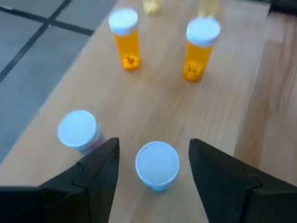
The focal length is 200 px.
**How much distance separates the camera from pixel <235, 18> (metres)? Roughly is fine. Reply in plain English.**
The depth of pixel <235, 18> is 0.25 metres.

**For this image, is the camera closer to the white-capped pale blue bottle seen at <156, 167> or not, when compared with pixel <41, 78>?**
Yes

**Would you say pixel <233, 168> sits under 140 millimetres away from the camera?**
Yes

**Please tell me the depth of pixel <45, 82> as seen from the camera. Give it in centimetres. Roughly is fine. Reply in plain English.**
Pixel <45, 82> is at a depth of 141 centimetres.

